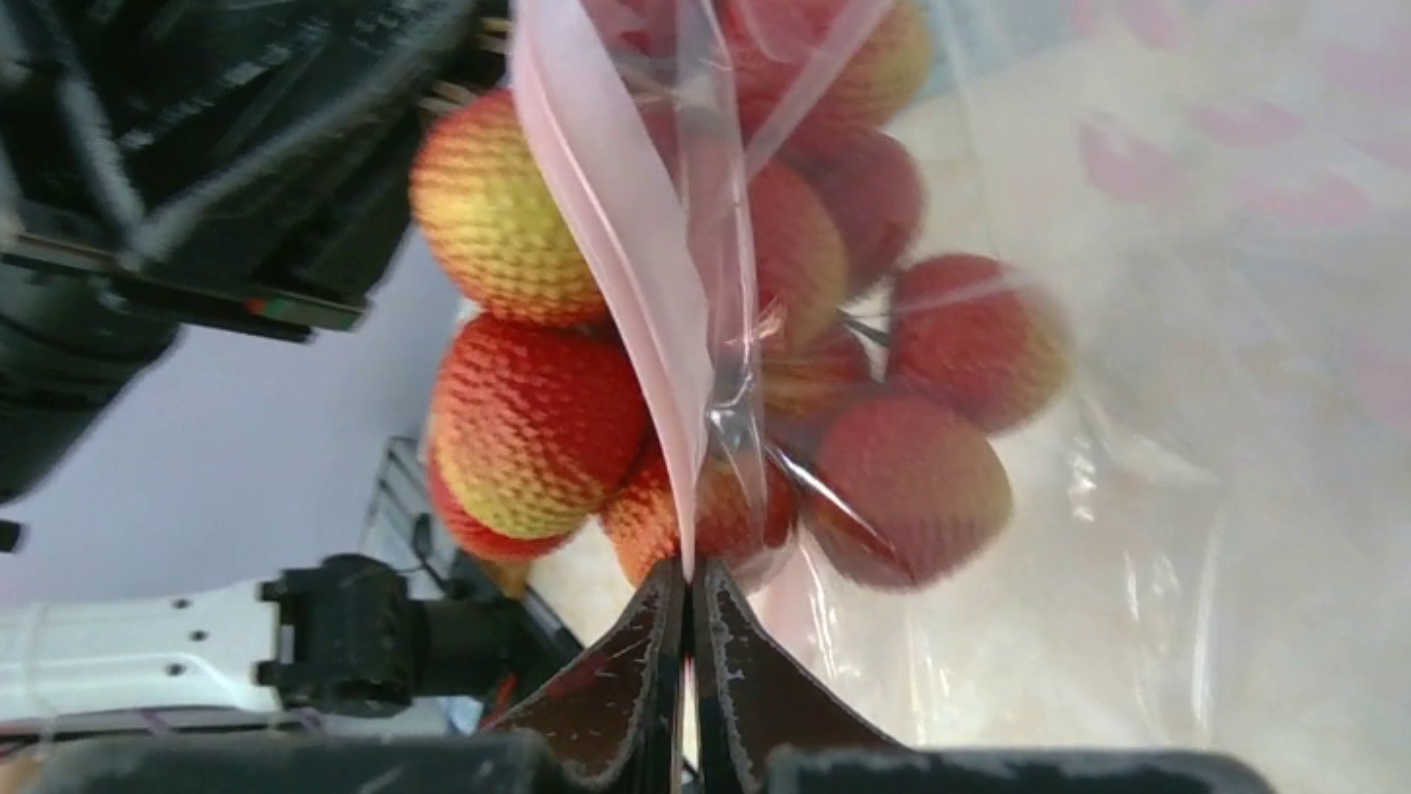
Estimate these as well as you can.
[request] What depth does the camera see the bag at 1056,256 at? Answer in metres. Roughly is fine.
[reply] roughly 0.31 metres
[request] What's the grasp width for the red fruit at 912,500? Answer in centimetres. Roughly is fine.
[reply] roughly 3 centimetres
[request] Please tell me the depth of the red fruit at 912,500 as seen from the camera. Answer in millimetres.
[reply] roughly 134 millimetres
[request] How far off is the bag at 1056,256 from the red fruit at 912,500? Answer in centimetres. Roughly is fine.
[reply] roughly 22 centimetres
